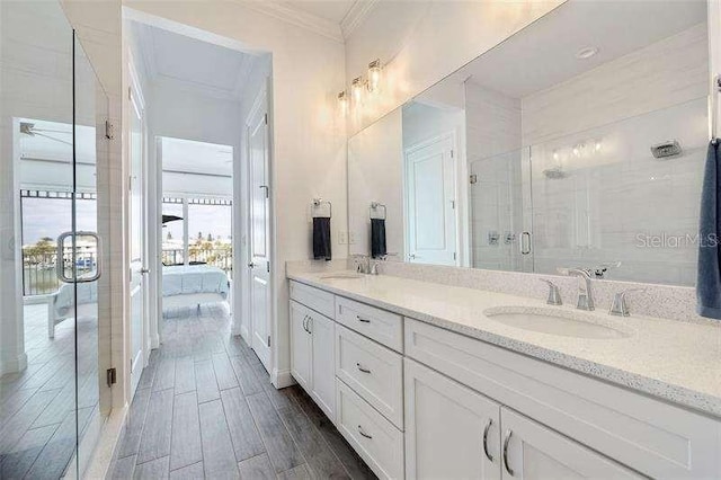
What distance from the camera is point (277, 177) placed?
2.46 meters

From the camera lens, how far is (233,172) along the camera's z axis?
12.4 feet

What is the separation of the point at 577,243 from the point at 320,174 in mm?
1932

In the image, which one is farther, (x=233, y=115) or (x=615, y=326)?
(x=233, y=115)

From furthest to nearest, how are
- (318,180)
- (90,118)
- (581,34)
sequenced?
1. (318,180)
2. (90,118)
3. (581,34)

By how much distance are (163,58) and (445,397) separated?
3.78 metres

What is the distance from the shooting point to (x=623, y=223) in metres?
1.13

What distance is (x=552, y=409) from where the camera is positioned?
75 cm

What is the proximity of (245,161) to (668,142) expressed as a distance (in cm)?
346

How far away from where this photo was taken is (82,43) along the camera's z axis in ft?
6.18

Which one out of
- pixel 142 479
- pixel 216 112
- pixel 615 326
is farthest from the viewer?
pixel 216 112

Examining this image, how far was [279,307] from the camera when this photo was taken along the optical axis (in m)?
2.46

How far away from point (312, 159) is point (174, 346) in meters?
2.55

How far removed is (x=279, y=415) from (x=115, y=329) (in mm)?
1178

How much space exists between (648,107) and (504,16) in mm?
794

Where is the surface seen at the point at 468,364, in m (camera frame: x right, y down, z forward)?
(0.33, 0.38, 0.98)

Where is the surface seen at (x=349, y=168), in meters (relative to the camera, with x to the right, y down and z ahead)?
(-0.09, -0.62, 2.75)

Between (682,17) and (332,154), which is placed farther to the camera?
(332,154)

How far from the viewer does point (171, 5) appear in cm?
214

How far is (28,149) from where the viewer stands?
4.53 ft

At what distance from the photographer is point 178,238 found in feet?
23.7

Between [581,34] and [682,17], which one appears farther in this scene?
[581,34]

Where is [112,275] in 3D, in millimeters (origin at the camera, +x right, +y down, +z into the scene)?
(-1574, 225, 2004)
